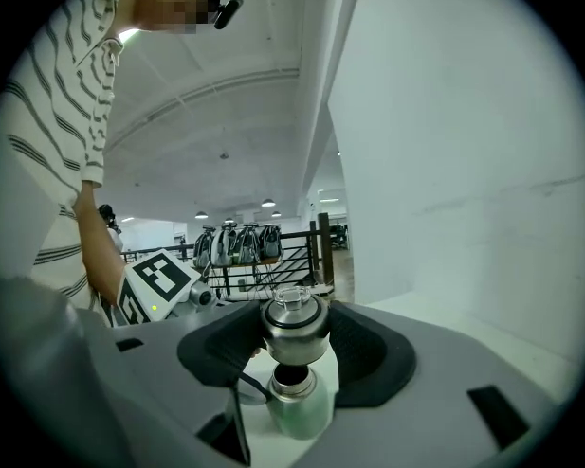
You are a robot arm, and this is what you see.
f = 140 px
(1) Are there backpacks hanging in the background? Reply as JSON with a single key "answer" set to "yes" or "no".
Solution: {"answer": "yes"}
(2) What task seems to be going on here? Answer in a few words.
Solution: Putting on or removing a bottle's lid
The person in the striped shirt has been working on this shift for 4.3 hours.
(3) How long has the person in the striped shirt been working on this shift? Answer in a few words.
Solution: 4.3 hours
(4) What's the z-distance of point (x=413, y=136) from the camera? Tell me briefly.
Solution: The depth is 33 centimeters.
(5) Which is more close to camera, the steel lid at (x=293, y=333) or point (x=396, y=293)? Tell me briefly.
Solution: The steel lid at (x=293, y=333) is in front.
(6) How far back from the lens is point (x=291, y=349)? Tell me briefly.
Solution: The camera is 8 centimeters from point (x=291, y=349).
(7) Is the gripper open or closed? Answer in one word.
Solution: Closed
